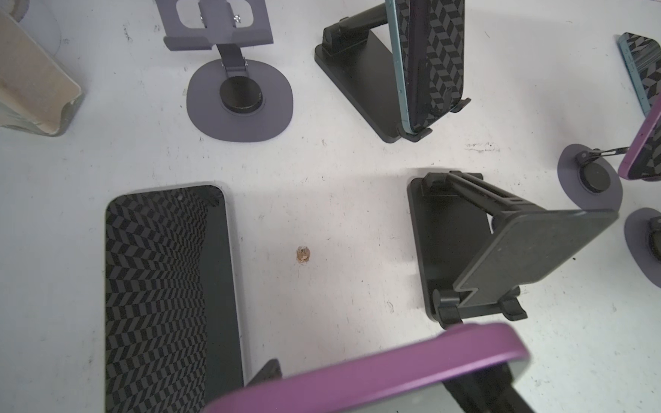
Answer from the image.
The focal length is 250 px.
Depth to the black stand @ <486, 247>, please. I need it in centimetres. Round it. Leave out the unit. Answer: 12
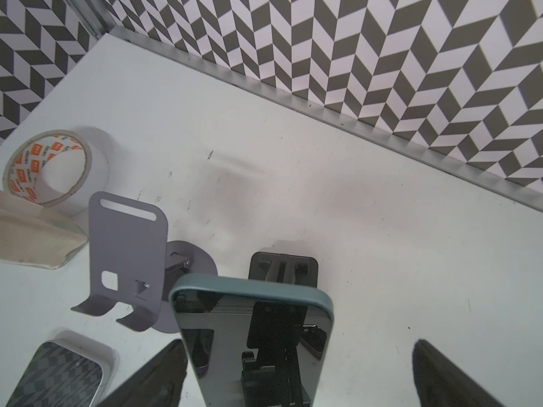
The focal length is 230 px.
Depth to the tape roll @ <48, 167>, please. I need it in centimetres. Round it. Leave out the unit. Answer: 31
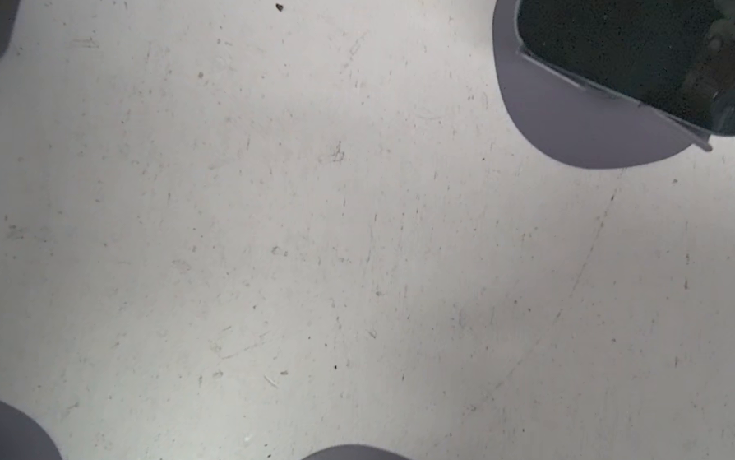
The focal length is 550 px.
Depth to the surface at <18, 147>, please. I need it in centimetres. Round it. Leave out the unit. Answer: 20
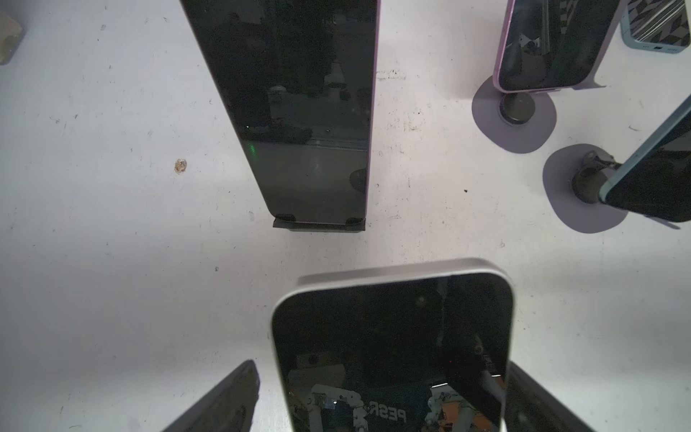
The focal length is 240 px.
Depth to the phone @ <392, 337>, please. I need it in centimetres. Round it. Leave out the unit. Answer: 8
